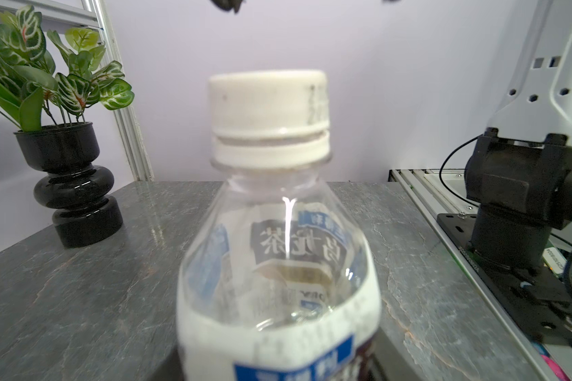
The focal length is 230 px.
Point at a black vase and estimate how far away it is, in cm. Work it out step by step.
Position in the image: (59, 149)
Opposite edges: (55, 125), (91, 244)
Apparent size = √((91 − 55)² + (244 − 125)²) = 124 px
Real size ≈ 18.0 cm
Depth = focal length × real size ÷ apparent size = 230 × 18.0 ÷ 124 = 33.4 cm
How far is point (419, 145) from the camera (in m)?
0.562
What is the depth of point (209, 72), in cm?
57.6
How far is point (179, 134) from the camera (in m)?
0.640
